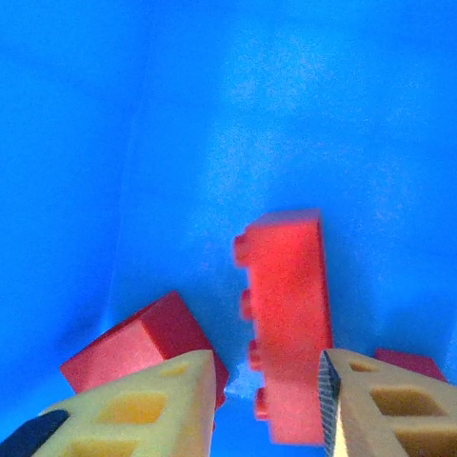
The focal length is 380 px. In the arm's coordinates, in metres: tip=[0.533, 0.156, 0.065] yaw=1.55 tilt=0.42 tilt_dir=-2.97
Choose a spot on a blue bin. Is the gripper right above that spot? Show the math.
Blue bin: pixel (133, 129)
Where the gripper would land: (270, 351)
Gap right in the image ≈ -0.052 m
Gap up in the image ≈ 0.071 m
Image right, in the arm's axes = (cos(yaw), sin(yaw)) = (cos(1.55), sin(1.55)) = (0.021, 1.000)
Image up, in the arm's axes = (-sin(yaw), cos(yaw)) = (-1.000, 0.021)
Move = gap right × image right + gap up × image up = -0.052 × (0.021, 1.000) + 0.071 × (-1.000, 0.021) = (-0.072, -0.051) m
Goal = tip + move = (0.533, 0.156) + (-0.072, -0.051) = (0.461, 0.105) m
Length of the move = √((-0.072)² + (-0.051)²) = 0.088 m
Lined up (within 0.02 m)? 0.088 ≥ 0.02, so no
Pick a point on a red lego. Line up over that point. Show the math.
Red lego: pixel (279, 249)
Where the gripper would land: (270, 351)
Gap right in the image ≈ 0.002 m
Gap up in the image ≈ 0.029 m
Image right, in the arm's axes = (cos(yaw), sin(yaw)) = (cos(1.55), sin(1.55)) = (0.021, 1.000)
Image up, in the arm's axes = (-sin(yaw), cos(yaw)) = (-1.000, 0.021)
Move = gap right × image right + gap up × image up = 0.002 × (0.021, 1.000) + 0.029 × (-1.000, 0.021) = (-0.029, 0.003) m
Goal = tip + move = (0.533, 0.156) + (-0.029, 0.003) = (0.504, 0.159) m
Length of the move = √((-0.029)² + 0.003²) = 0.029 m
Already lined up (within 0.02 m)? 0.029 ≥ 0.02, so no
